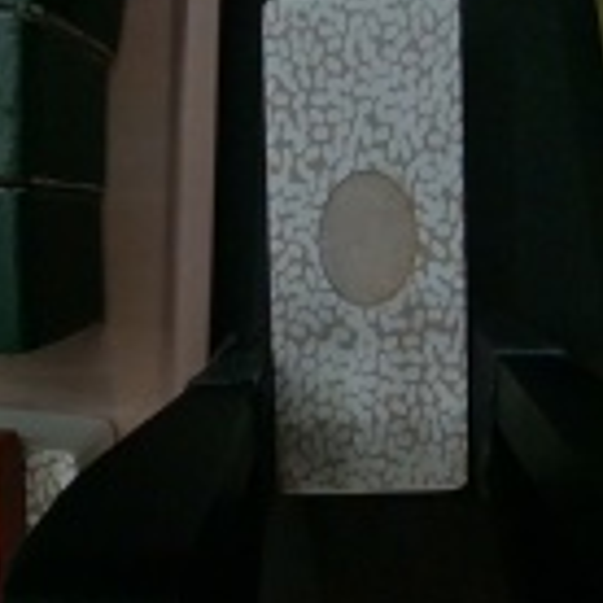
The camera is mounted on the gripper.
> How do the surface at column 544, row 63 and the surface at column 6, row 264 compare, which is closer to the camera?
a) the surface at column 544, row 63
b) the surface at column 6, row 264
b)
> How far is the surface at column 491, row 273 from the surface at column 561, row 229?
1.5 cm
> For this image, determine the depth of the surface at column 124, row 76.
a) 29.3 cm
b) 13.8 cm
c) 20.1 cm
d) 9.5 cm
b)
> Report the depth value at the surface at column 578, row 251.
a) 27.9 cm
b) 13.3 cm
b)
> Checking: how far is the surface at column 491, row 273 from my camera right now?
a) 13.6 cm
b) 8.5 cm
a)
